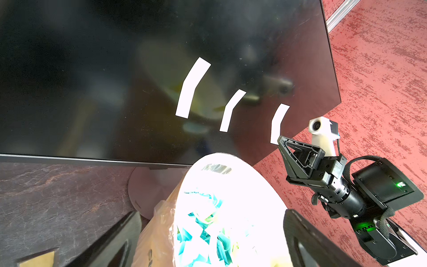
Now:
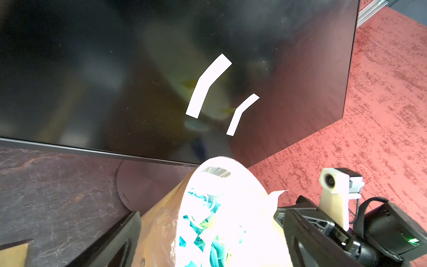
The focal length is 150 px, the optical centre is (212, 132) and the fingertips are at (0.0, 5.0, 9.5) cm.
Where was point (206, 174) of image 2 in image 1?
[206, 171]
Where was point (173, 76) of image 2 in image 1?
[164, 83]
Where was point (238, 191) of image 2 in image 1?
[241, 186]
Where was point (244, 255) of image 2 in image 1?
[251, 247]
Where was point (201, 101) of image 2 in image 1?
[189, 102]
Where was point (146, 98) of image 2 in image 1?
[141, 106]
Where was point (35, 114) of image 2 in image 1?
[53, 133]
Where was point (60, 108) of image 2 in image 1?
[73, 124]
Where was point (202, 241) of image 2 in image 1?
[208, 235]
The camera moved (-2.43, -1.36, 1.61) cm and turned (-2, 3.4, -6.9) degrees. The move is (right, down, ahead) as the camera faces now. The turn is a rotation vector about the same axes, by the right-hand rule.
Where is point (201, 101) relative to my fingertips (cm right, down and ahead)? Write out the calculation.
Match in image 1: (189, 102)
Lens distortion: small
Without the rotation = (189, 102) rotated by (2, -3.4, 6.9) degrees = (184, 93)
Shift in x = 184 - 201 = -17 px
Pixels from centre = 184 - 212 = -28 px
Depth = (focal length × move right - pixels from centre × move ahead) / shift = (150 × (-2.43) - (-28) × 1.61) / (-17) = (-364.5 - (-45.08)) / (-17) = -319.42 / (-17) = 18.8 cm
Right of the camera ≈ -1.4 cm
Down from the camera ≈ -3.6 cm
Offset = (right, down, depth) - fingertips = (-1.4, -3.6, 18.8) - (0.0, 5.0, 9.5) = (-1.4, -8.6, 9.3) cm
If I closed now, would that point be between the fingertips? no
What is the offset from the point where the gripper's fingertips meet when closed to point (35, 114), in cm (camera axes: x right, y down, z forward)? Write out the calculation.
Match in image 1: (53, 133)
Lens distortion: small
Without the rotation = (53, 133) rotated by (2, -3.4, 6.9) degrees = (34, 107)
Shift in y = 107 - 114 = -7 px, too small to triangulate
Estimated depth ≈ 14.7 cm
Right of the camera ≈ -17.4 cm
Down from the camera ≈ -1.6 cm
Offset = (right, down, depth) - fingertips = (-17.4, -1.6, 14.7) - (0.0, 5.0, 9.5) = (-17.4, -6.6, 5.2) cm
If I closed now, would that point be between the fingertips? no
